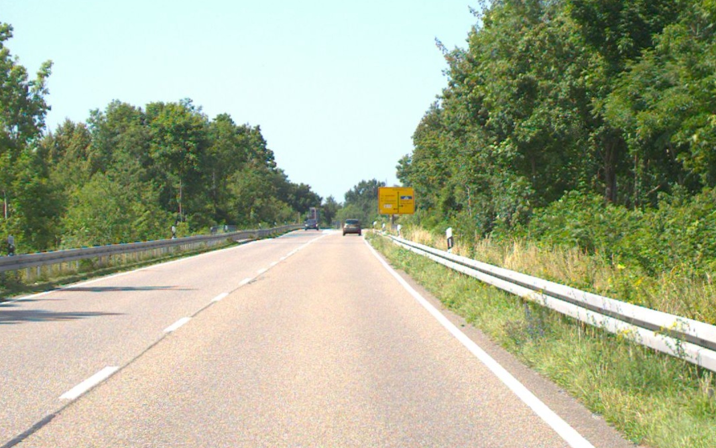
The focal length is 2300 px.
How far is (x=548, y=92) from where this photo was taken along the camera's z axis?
6541 cm

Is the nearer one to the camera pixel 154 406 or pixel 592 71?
pixel 154 406

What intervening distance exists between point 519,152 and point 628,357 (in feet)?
180

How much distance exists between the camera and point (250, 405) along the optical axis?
1835 cm

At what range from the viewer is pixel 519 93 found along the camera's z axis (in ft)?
233

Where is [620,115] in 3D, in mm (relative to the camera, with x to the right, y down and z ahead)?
(7317, -3005, 64071)

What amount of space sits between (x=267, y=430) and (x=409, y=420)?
4.20ft

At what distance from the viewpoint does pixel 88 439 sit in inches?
607

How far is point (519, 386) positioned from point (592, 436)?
4.81m

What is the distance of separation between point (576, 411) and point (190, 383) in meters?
4.39

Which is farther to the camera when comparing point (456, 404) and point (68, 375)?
point (68, 375)

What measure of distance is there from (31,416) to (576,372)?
567 centimetres

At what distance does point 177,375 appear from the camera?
21712 mm

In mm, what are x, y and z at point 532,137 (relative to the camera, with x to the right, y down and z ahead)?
(5510, -2690, 72494)

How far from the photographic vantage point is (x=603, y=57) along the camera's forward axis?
62.5m

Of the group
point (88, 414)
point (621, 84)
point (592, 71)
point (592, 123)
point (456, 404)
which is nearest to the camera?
point (88, 414)

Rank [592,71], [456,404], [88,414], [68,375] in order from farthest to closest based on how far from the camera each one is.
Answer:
[592,71] → [68,375] → [456,404] → [88,414]

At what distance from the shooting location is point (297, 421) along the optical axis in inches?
666

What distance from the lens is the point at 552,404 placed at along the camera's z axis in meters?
18.4

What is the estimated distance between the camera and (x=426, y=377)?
21494mm

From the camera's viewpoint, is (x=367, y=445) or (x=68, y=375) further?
(x=68, y=375)

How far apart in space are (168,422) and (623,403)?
11.2 feet

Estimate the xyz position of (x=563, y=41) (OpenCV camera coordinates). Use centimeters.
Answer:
(562, -494, 6289)
